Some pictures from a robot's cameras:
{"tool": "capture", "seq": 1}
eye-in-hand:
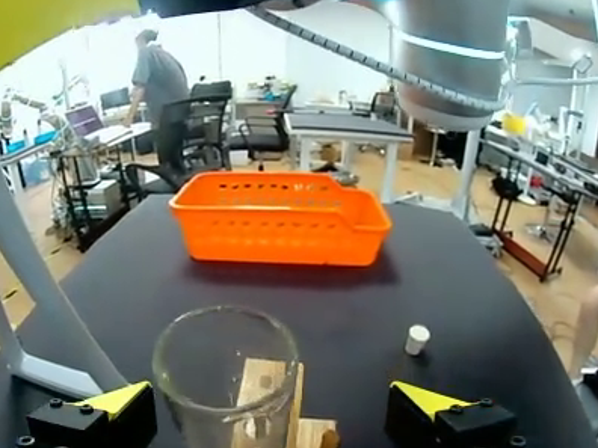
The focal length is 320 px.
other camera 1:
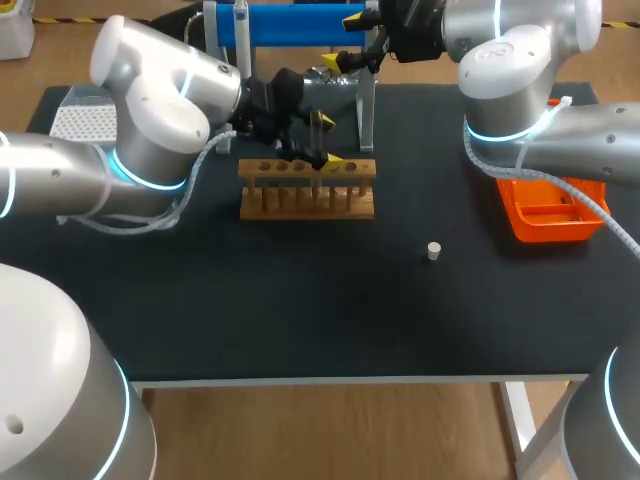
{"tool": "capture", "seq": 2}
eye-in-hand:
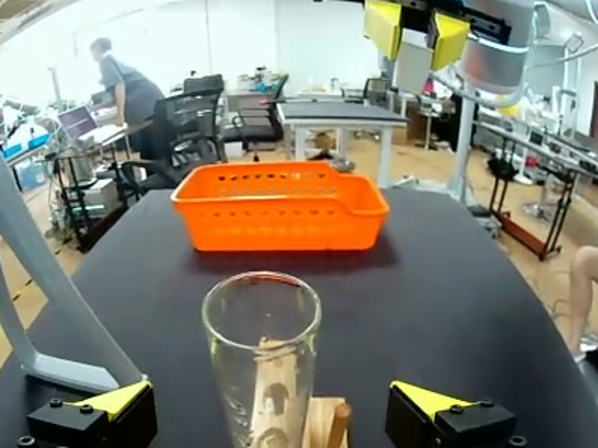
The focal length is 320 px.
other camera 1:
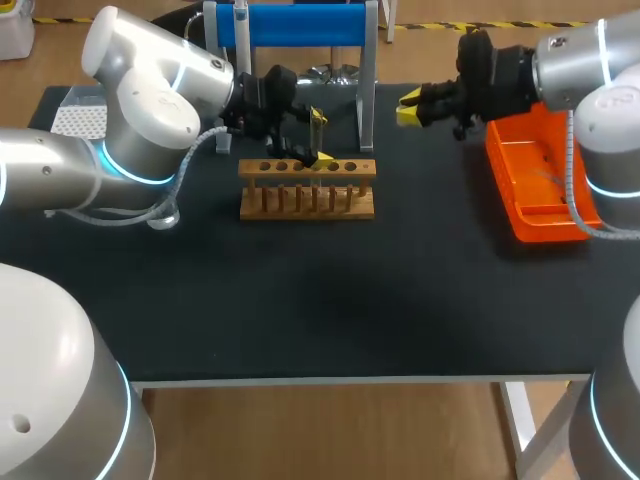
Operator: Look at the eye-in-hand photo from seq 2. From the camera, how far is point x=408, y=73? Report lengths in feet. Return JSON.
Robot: {"estimate_ft": 0.5}
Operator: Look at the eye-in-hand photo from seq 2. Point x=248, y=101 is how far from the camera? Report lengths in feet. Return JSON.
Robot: {"estimate_ft": 11.7}
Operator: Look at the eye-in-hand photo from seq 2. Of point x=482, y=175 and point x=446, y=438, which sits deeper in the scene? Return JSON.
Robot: {"estimate": "point x=482, y=175"}
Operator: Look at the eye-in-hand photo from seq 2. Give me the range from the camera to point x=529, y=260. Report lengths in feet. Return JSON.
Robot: {"estimate_ft": 6.0}
